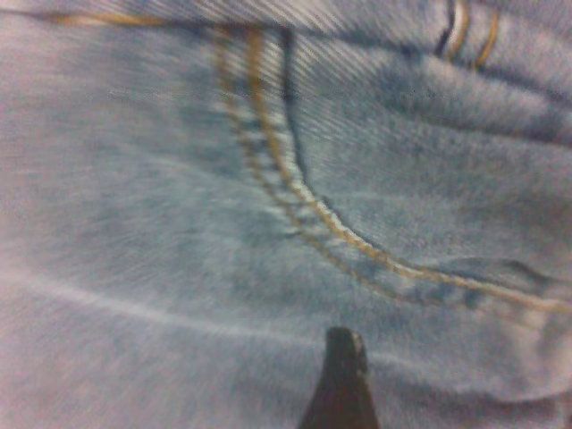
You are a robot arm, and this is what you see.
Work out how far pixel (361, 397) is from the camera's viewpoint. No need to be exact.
10 centimetres

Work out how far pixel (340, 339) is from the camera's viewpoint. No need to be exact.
12 centimetres

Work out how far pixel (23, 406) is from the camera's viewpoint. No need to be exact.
24 centimetres

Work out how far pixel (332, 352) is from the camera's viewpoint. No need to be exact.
11 centimetres

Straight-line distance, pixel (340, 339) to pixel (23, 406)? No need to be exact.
18 centimetres

